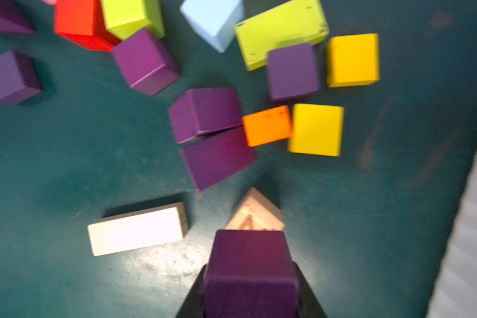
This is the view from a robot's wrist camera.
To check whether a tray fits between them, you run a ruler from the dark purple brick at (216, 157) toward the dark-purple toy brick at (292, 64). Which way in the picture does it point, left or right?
right

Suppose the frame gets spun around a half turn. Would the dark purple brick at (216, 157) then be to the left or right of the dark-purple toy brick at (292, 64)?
right

